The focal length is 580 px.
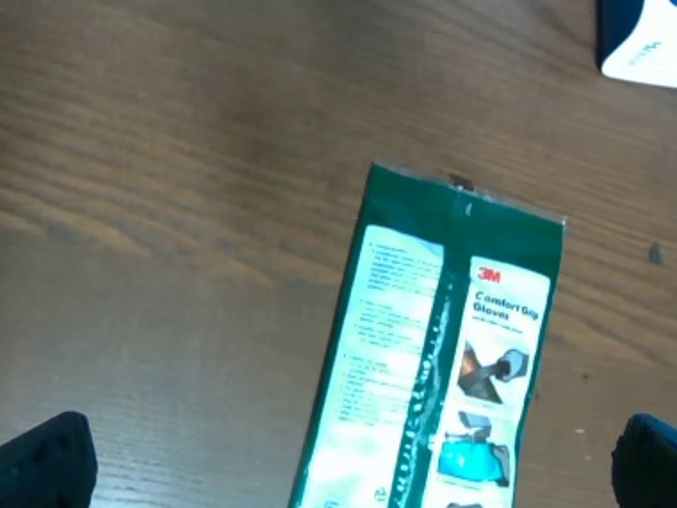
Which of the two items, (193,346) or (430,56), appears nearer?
(193,346)

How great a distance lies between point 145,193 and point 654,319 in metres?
0.352

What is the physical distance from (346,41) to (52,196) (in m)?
0.206

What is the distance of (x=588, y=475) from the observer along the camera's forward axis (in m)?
0.378

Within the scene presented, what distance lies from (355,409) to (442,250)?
0.111 metres

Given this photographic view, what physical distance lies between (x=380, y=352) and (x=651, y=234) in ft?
0.729

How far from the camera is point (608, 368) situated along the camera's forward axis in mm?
391

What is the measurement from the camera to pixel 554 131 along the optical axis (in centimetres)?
40.5

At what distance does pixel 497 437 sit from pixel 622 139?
233 mm

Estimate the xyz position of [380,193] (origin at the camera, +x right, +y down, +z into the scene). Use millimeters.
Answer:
(27, -39, 370)

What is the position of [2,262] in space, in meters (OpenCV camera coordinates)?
(-0.186, 0.005, 0.322)

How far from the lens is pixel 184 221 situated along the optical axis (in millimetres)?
345

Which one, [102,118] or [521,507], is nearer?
[102,118]

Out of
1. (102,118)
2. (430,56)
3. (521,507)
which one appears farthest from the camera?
(430,56)

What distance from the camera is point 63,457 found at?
0.088 m

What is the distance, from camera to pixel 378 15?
38.8 cm

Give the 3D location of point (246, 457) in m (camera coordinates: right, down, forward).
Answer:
(-0.053, 0.117, 0.336)

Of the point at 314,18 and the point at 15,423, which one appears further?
the point at 314,18

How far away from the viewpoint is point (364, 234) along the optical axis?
0.362 m

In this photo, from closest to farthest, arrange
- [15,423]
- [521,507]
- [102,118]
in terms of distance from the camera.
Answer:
[15,423], [102,118], [521,507]

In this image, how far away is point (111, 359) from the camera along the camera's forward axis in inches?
12.89

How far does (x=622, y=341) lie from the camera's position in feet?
1.298

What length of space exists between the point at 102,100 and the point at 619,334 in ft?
1.209
